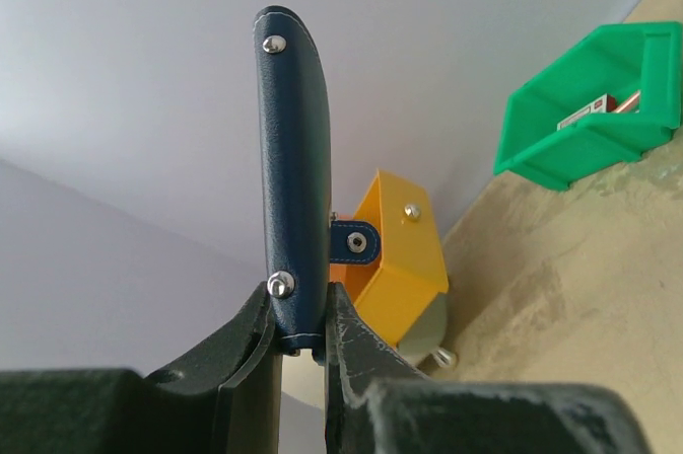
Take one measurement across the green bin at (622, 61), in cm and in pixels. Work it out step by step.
True size: about 14.3 cm
Edges: (586, 174), (590, 34)
Size in the image = sqrt((590 - 586)^2 + (174 - 34)^2) = 140 px
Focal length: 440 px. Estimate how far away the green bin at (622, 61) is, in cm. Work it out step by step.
Distance = focal length * true size / size in the image = 440 * 14.3 / 140 = 44.9 cm
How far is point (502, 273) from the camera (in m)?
0.555
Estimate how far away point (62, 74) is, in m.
0.710
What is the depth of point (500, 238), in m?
0.590
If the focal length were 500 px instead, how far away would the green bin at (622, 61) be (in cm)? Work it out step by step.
Distance = focal length * true size / size in the image = 500 * 14.3 / 140 = 51.1 cm
